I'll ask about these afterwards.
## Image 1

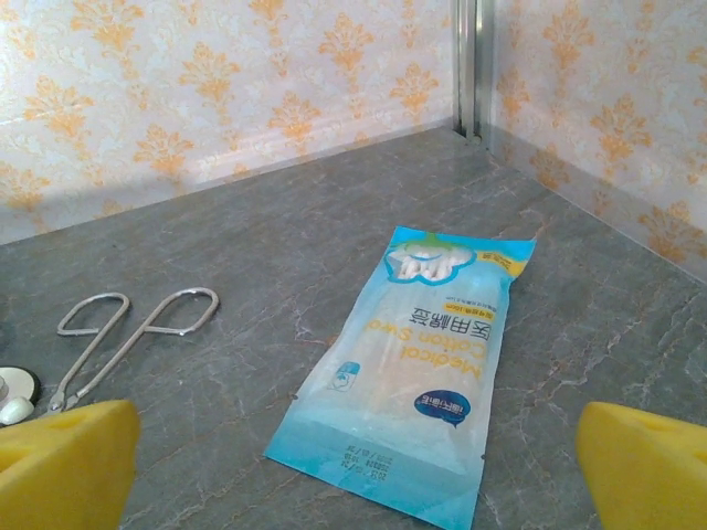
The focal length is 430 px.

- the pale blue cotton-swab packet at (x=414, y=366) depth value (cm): 21.0
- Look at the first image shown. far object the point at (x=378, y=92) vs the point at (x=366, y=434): point at (x=378, y=92)
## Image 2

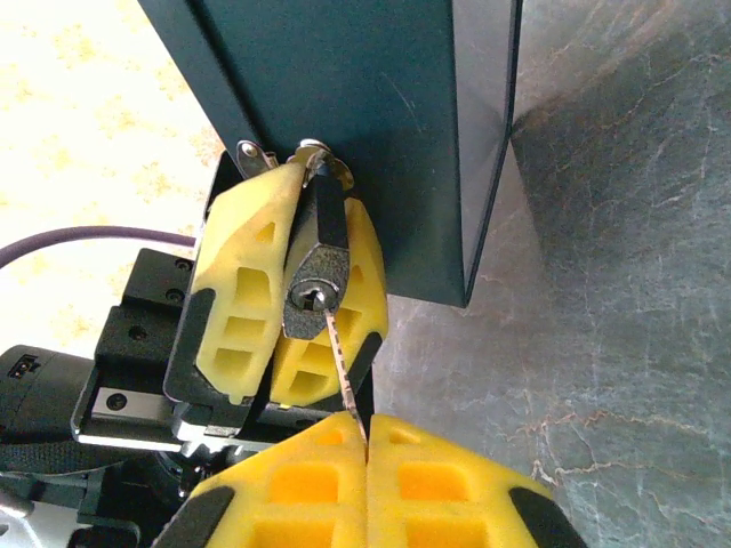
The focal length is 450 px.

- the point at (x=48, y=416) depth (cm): 16.9
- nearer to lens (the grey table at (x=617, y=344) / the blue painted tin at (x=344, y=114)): blue painted tin
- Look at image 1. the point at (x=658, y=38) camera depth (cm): 29.0
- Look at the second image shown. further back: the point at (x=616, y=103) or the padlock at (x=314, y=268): point at (x=616, y=103)
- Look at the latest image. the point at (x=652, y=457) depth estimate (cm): 12.4
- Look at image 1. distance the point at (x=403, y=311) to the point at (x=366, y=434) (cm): 7.2
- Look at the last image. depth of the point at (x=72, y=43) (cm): 56.5
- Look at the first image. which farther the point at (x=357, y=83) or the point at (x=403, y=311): point at (x=357, y=83)
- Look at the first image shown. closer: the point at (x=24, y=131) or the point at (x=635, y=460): point at (x=635, y=460)
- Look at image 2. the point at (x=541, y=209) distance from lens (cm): 20.2
